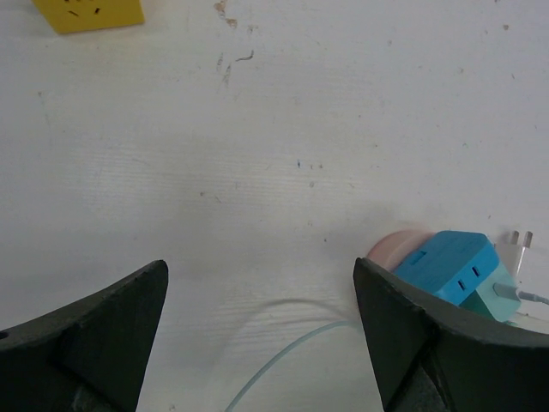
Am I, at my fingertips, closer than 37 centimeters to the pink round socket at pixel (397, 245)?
Yes.
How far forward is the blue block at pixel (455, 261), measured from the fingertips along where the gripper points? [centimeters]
3.9 centimeters.
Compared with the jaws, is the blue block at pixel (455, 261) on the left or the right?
Right.
